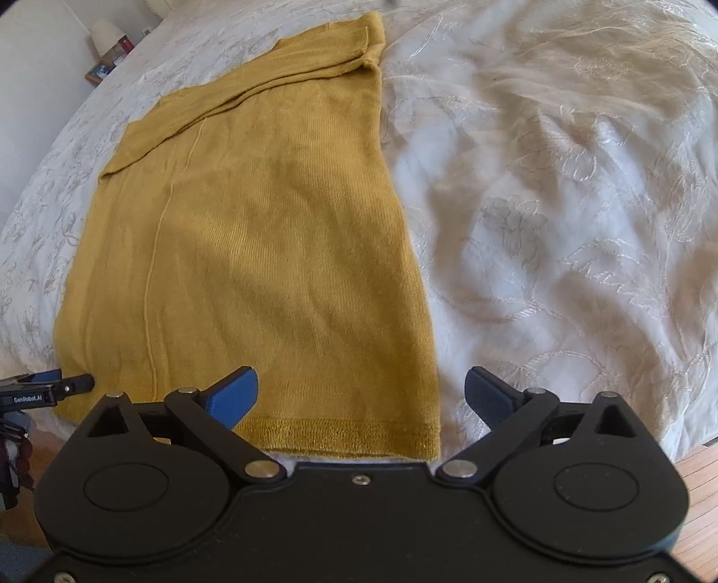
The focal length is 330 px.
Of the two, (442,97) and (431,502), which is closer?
(431,502)

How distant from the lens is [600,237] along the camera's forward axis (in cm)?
13.6

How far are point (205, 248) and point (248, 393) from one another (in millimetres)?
126

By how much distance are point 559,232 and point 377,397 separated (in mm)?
121

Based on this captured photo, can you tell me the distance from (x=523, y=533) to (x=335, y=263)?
156mm

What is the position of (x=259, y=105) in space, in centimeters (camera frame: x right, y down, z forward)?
(-9.8, -17.8, 27.4)

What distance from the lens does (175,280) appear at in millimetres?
204

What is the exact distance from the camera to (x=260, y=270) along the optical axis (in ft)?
0.620

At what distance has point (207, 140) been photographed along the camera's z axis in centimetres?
28.0

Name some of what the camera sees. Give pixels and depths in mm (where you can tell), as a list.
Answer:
- sweater (269,250): 192 mm
- white bedspread (560,202): 145 mm
- lamp (105,49)

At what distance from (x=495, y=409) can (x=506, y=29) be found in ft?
1.122

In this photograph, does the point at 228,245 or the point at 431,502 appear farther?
the point at 228,245

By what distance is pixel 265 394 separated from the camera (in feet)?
0.569

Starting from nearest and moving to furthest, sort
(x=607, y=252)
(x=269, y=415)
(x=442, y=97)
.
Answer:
(x=607, y=252), (x=269, y=415), (x=442, y=97)

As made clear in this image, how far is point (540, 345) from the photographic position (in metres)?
0.143

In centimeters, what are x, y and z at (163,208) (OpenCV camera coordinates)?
(-17.0, -7.2, 24.4)

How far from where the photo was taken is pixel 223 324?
190mm

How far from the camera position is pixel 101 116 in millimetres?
579
